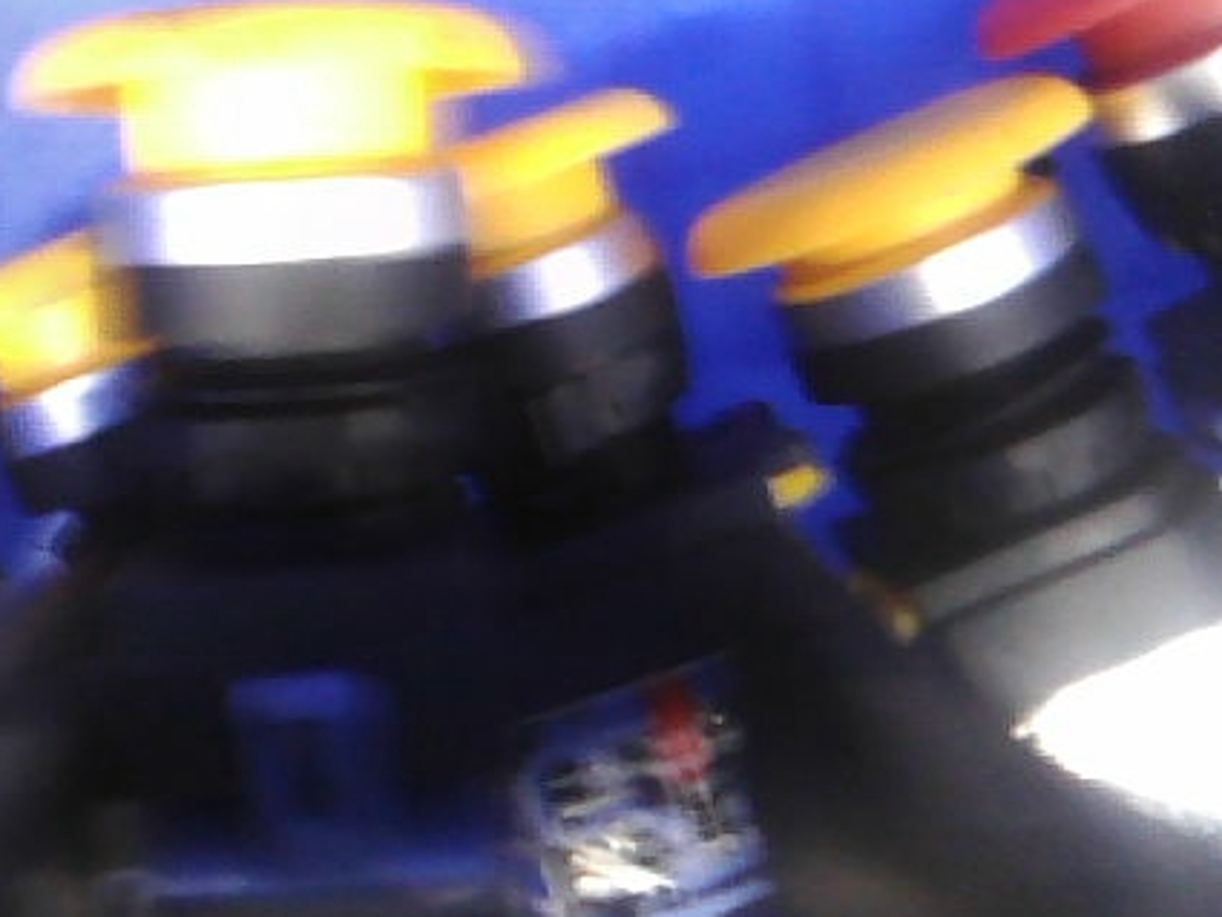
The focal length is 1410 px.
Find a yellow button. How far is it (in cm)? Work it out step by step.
Pixel: (933, 176)
Edge pixels: (716, 275), (1087, 106)
Size in pixels = √((1087 − 716)² + (275 − 106)²) = 408 px
Real size ≈ 3.6 cm
Distance = focal length × real size ÷ size in pixels = 1410 × 3.6 ÷ 408 = 12.4 cm
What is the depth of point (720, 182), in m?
0.16
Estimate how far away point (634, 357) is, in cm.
13.2
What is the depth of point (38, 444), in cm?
13.6
